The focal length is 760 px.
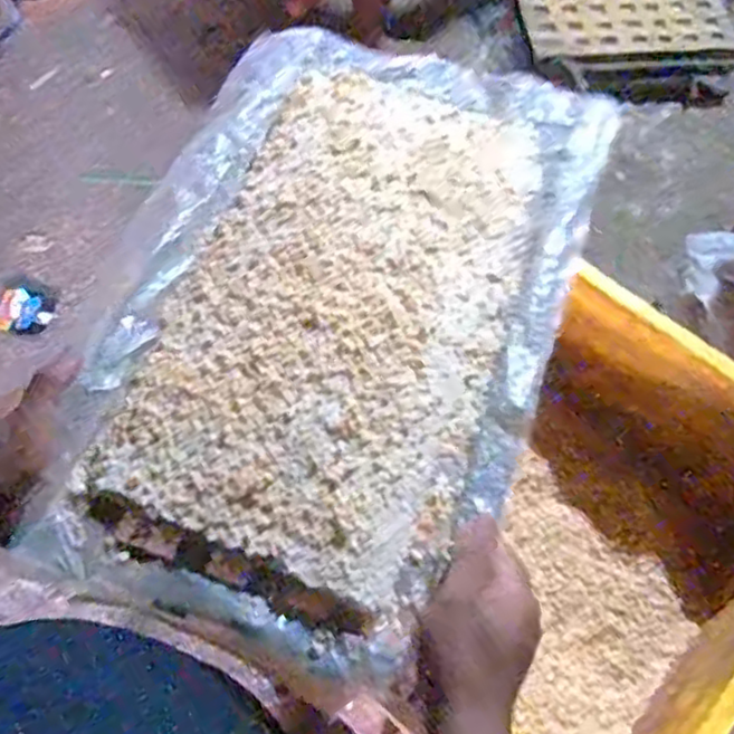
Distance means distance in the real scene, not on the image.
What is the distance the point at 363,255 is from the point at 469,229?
0.304 ft

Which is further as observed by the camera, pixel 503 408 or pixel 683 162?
pixel 683 162

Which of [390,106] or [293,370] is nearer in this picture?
[293,370]

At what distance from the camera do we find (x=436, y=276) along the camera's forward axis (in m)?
0.595

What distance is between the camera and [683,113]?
201.8cm

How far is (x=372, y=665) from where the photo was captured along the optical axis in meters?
0.499

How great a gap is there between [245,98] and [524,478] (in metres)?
0.468

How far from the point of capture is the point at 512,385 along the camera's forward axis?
570 mm

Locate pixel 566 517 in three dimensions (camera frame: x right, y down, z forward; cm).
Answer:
(20.1, 15.4, 79.7)

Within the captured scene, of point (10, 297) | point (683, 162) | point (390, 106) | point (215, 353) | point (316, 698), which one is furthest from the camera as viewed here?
point (683, 162)

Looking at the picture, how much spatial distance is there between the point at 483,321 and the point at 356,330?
0.107 m

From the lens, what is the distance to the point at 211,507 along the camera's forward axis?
0.517 meters

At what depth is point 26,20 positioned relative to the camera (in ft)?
6.207

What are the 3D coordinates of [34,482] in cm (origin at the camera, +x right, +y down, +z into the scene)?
(-23.7, 8.1, 52.6)

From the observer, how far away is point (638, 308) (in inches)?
29.65

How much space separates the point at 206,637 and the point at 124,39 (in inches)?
74.91

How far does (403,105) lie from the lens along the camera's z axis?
2.251ft

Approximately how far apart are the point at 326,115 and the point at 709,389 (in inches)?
17.53

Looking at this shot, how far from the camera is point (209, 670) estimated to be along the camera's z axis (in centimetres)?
50.7

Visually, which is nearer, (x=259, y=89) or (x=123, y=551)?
(x=123, y=551)

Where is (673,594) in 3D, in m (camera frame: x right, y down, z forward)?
(0.296, 0.223, 0.770)

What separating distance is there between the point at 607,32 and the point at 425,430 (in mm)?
1747

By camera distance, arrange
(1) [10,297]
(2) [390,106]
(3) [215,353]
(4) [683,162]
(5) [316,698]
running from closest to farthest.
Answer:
(5) [316,698]
(3) [215,353]
(2) [390,106]
(1) [10,297]
(4) [683,162]
